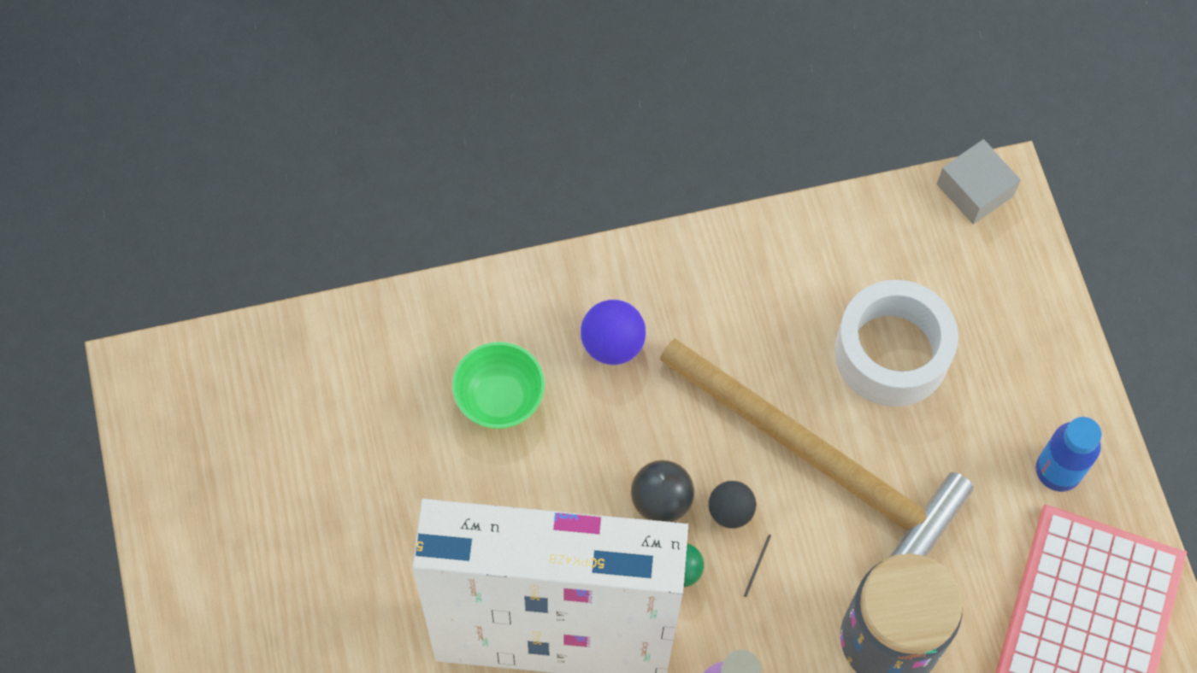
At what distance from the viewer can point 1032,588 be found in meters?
1.74

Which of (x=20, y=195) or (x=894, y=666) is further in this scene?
(x=20, y=195)

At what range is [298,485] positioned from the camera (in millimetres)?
1782

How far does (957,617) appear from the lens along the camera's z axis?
161.5 centimetres

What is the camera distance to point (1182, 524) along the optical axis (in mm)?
2699

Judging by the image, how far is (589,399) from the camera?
1819 millimetres

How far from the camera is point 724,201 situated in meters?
2.88

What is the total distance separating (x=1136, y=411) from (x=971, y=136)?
1.566 ft

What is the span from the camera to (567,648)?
163.6cm

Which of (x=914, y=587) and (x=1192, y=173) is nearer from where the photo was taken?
(x=914, y=587)

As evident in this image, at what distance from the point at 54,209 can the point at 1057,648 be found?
1.71 metres

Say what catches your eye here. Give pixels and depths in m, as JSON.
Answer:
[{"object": "hammer", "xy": [828, 456], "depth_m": 1.773}]

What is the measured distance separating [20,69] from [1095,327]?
5.787ft

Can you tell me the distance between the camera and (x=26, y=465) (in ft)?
8.88

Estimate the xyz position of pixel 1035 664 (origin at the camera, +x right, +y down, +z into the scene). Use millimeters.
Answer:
(377, 283, 1710)

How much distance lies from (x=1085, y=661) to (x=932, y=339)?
0.32m

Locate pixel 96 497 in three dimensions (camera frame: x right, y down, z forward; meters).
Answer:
(-0.681, 0.219, 2.691)

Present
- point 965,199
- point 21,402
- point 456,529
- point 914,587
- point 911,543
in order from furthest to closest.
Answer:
point 21,402 → point 965,199 → point 911,543 → point 914,587 → point 456,529
